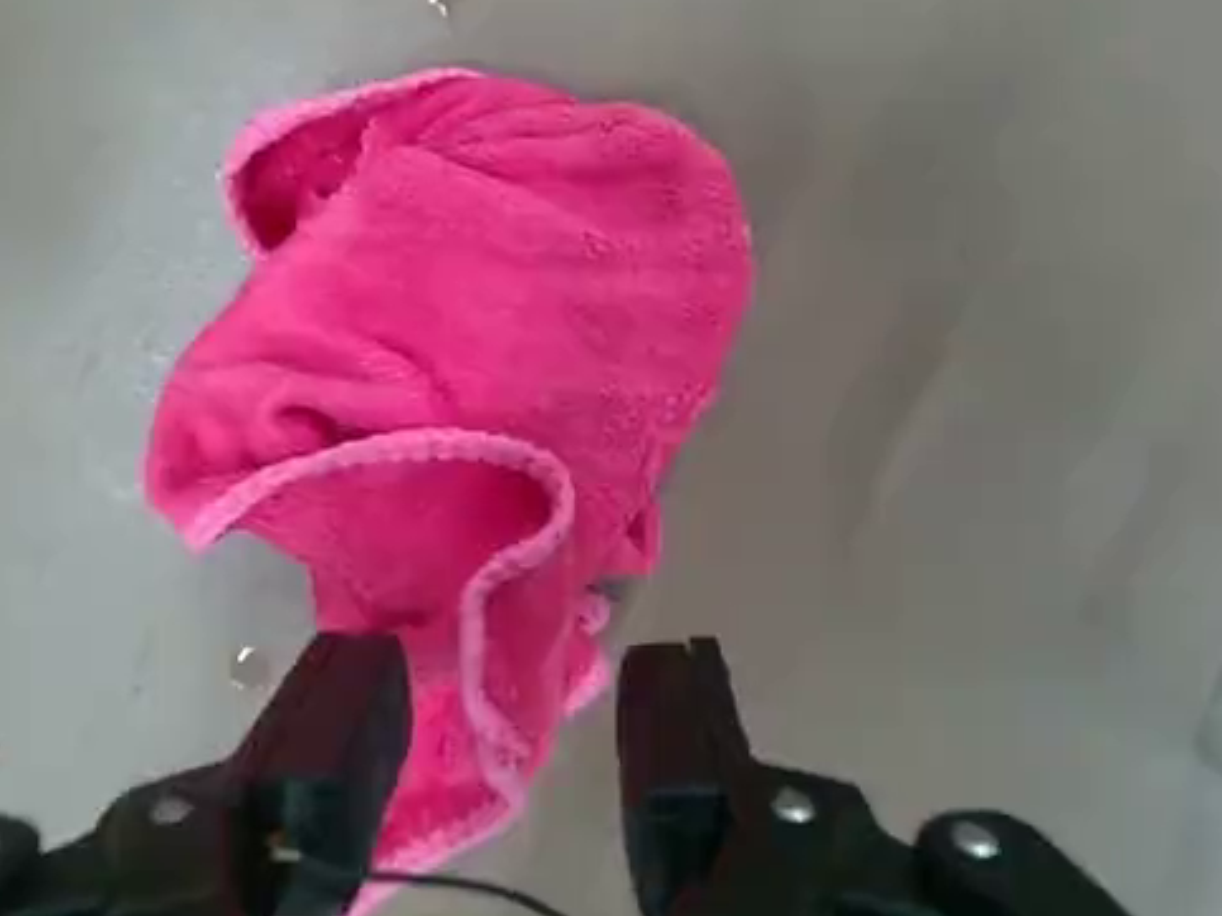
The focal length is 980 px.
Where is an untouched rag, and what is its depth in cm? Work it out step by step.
Pixel: (441, 398)
Edges: (174, 368), (657, 537)
Size in the image = sqrt((657 - 174)^2 + (537 - 368)^2) = 512 px
True size ≈ 9.5 cm
Depth = focal length * true size / size in the image = 980 * 9.5 / 512 = 18.2 cm
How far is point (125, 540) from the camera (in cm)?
20.8
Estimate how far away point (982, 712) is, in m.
0.234
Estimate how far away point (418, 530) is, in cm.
17.4
